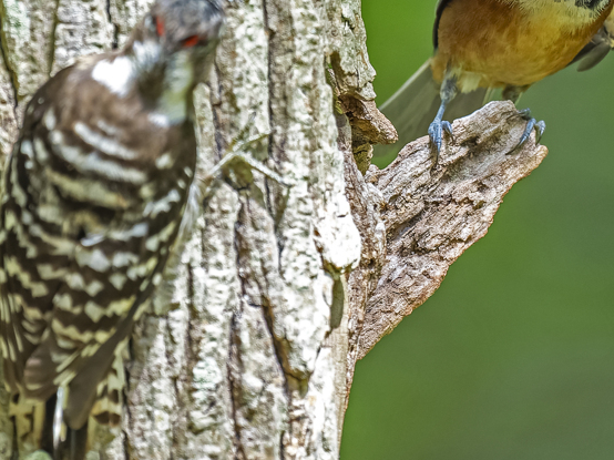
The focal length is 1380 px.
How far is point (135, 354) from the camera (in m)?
0.32
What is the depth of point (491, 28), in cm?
46.8
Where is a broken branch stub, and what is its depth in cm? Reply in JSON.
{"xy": [431, 215], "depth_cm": 38.4}
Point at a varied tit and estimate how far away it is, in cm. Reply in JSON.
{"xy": [522, 9], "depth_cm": 46.3}
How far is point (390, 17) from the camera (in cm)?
59.6
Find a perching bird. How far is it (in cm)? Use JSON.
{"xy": [100, 211], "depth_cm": 31.0}
